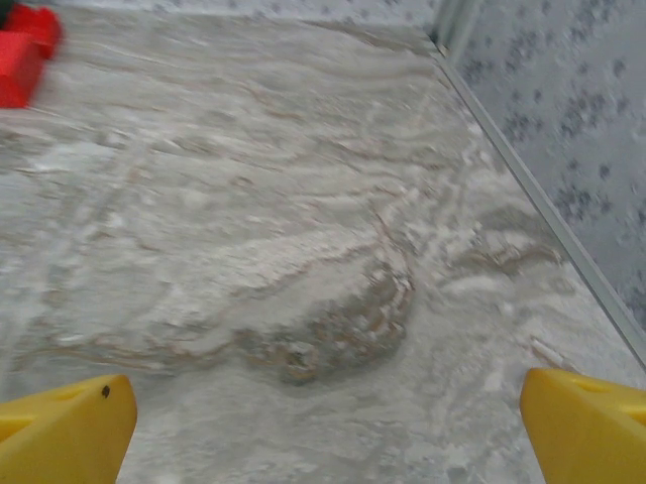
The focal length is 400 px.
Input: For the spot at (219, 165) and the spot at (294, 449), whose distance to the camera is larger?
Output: the spot at (219, 165)
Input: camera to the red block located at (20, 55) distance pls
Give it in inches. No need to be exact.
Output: 12 inches
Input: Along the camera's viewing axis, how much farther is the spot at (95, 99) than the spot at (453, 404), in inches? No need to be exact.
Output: 4 inches
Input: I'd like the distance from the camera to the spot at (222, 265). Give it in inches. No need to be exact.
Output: 10 inches
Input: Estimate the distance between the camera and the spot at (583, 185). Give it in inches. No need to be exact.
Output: 14 inches
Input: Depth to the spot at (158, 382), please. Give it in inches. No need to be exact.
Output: 8 inches
